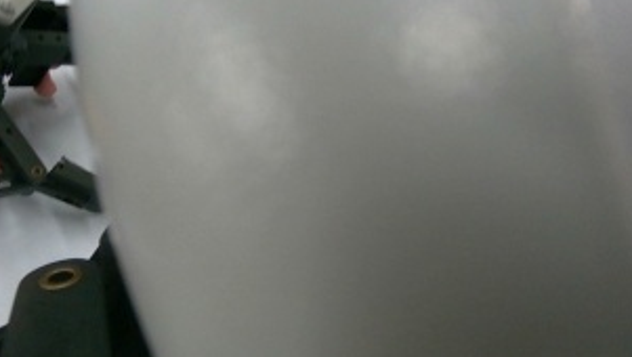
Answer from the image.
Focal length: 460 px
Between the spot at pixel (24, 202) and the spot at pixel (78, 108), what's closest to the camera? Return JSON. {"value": "spot at pixel (24, 202)"}
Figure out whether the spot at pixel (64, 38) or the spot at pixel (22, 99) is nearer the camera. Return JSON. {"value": "spot at pixel (64, 38)"}
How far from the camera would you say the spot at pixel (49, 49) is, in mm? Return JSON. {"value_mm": 250}
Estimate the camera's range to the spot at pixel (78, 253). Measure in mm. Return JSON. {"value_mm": 238}
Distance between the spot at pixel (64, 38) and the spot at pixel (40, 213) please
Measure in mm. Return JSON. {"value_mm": 104}
